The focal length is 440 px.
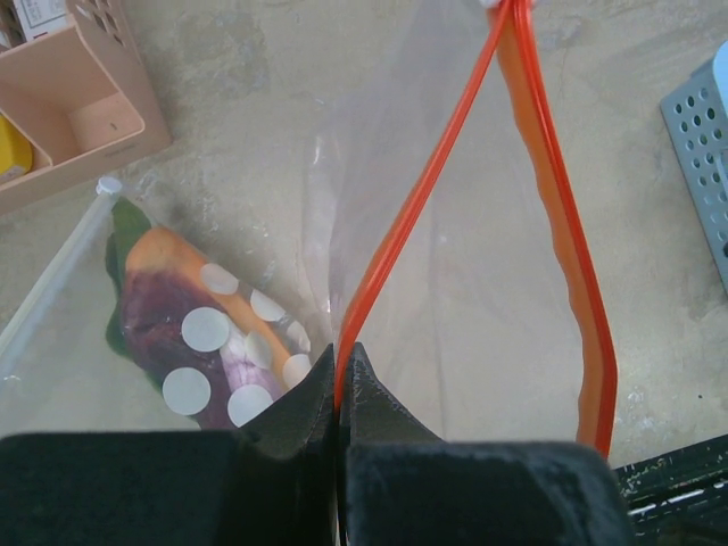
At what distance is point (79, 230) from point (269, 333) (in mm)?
143

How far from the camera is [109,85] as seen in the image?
371 mm

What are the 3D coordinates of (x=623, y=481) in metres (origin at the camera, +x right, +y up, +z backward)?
(0.213, -0.172, -0.367)

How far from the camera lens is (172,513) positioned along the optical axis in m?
0.03

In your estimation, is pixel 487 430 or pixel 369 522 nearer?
pixel 369 522

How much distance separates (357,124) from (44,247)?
30.2 cm

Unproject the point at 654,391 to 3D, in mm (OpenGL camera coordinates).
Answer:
(237, -95, -364)

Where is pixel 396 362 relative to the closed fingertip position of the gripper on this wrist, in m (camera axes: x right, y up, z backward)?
(0.031, -0.048, -0.229)

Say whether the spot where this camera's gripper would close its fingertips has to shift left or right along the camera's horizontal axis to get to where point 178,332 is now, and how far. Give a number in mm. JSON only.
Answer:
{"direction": "left", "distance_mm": 118}

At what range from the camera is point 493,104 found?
368mm

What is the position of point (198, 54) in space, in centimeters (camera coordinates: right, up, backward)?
(-15.0, 19.5, -38.3)

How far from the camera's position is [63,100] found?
36.7cm

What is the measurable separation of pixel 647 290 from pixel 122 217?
0.41 meters

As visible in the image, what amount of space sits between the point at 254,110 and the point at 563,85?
0.26 m

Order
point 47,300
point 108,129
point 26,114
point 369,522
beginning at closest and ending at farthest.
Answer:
point 369,522 → point 47,300 → point 26,114 → point 108,129

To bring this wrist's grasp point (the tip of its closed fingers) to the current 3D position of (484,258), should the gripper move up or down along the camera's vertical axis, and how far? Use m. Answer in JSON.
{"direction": "up", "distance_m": 0.040}

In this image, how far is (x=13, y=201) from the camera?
1.247 ft

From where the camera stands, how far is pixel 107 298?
311mm

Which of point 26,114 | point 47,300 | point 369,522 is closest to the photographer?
point 369,522

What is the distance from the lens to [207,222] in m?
0.39

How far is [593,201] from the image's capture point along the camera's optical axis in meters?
0.36

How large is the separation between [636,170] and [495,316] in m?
0.17

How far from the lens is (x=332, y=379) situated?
10.7 centimetres

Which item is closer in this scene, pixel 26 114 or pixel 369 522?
pixel 369 522

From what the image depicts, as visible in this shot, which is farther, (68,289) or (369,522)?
(68,289)

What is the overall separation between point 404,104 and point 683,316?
291 millimetres

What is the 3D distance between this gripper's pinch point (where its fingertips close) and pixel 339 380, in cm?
4.1
